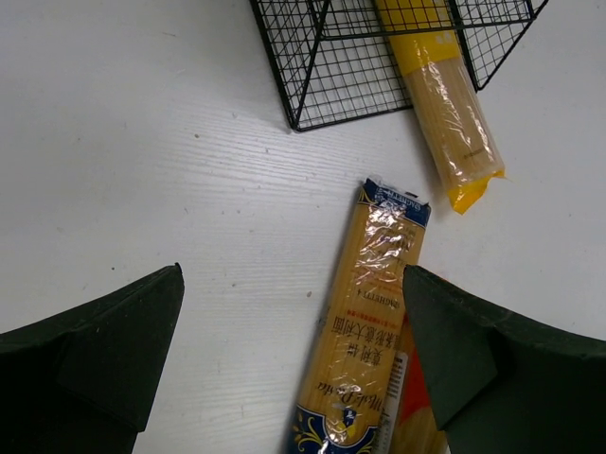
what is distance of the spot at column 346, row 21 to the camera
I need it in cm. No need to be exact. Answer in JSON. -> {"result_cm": 38}
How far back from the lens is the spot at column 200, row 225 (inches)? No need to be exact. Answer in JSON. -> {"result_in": 12}
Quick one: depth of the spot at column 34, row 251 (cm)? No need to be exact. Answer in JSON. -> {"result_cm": 26}
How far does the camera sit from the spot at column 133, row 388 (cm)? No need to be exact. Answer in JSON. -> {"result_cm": 11}
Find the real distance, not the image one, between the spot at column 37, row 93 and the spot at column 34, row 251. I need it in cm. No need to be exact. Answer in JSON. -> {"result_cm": 11}
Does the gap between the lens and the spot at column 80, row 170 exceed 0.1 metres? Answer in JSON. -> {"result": true}
